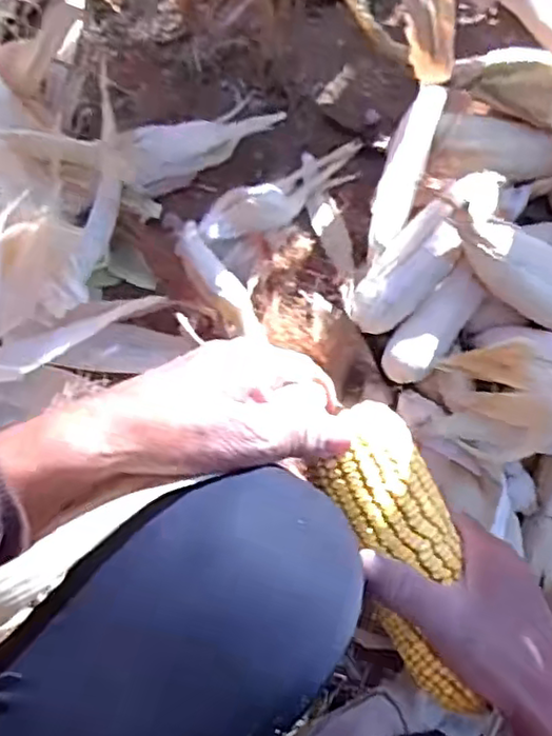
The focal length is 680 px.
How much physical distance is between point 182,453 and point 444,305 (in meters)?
0.497

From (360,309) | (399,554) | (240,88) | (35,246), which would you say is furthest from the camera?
(240,88)

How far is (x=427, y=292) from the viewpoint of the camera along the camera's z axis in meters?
0.737

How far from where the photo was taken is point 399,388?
75.7 cm

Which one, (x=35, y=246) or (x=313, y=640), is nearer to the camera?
(x=313, y=640)

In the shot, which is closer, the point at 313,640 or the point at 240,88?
the point at 313,640

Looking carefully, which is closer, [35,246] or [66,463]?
[66,463]

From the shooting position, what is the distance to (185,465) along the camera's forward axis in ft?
1.019

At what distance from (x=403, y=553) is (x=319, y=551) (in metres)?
0.057

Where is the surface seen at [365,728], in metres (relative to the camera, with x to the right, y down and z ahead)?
(0.083, 0.338, 0.605)

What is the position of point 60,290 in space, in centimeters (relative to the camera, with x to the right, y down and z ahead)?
(-19.8, -7.0, 65.9)

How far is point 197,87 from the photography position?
85.8 cm

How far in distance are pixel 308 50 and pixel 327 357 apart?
0.394 meters

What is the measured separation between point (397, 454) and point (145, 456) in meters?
0.128

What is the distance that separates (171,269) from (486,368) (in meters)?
0.373

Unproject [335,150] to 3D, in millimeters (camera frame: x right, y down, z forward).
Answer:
(73, -255, 821)

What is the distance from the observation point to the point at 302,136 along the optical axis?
0.846m

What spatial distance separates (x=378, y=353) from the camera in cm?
76.4

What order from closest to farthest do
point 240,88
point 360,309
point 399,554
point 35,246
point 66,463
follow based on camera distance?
point 66,463, point 399,554, point 35,246, point 360,309, point 240,88

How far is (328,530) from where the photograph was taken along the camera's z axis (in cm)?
31.6

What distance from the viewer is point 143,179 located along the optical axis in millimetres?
770

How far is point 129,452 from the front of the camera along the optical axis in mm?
306

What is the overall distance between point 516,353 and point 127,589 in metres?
0.471
